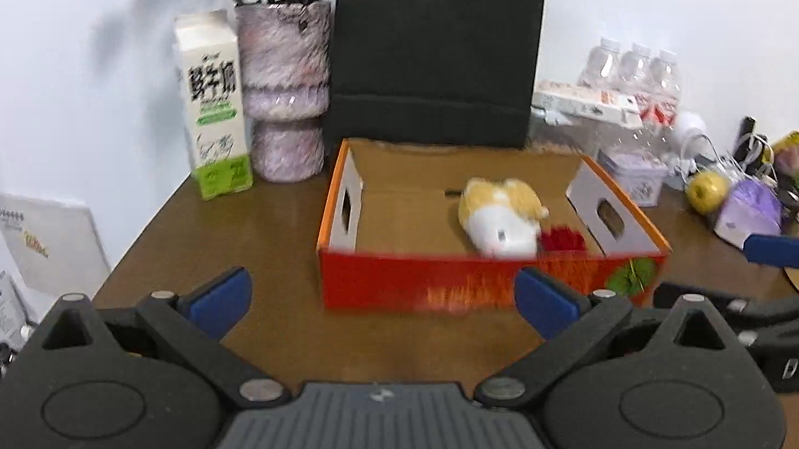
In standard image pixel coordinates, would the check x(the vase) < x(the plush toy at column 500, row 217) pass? yes
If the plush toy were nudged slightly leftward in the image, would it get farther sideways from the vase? no
